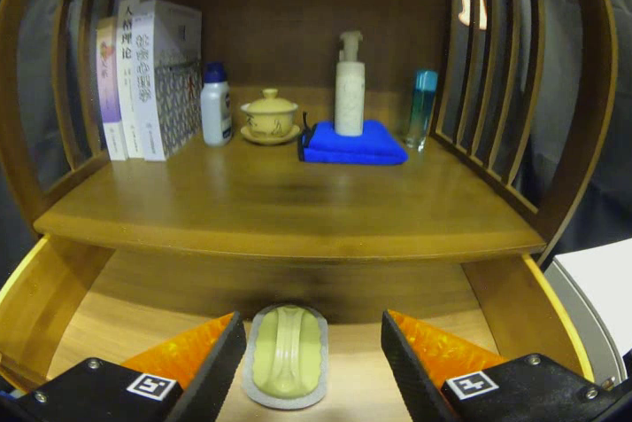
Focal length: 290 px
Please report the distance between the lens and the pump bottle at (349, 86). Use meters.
0.388 m
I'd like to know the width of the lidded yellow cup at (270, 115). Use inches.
3.0 in
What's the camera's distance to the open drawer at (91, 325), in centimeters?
22.4 cm
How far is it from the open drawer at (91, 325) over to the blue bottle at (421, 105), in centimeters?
55.5 cm
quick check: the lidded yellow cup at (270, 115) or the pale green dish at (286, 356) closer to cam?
the pale green dish
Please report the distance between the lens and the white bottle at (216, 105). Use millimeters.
362 mm
